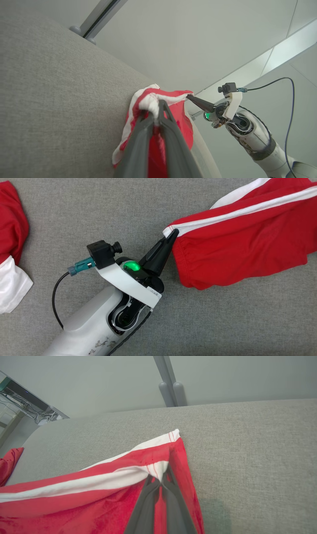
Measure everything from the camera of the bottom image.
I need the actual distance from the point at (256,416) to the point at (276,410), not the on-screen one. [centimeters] about 2.7cm
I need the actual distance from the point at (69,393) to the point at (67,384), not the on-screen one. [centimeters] about 8.1cm
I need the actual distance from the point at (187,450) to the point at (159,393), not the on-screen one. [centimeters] about 46.2cm
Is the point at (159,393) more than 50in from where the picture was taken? no
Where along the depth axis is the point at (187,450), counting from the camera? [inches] about 7.0in
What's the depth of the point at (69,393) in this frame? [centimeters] about 72.8cm
